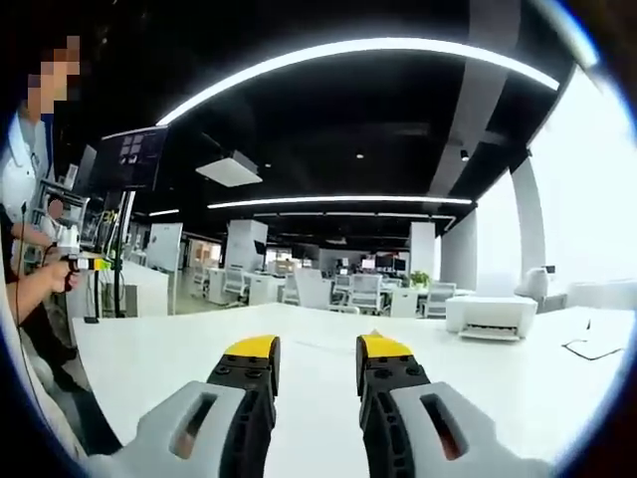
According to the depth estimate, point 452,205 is 4.40 m from the camera.
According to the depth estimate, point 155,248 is 2.25 m from the camera.
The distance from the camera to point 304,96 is 1.95 m.
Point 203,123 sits 2.33 m from the camera.
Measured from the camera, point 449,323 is 0.74 m away.
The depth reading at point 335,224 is 5.74 m.
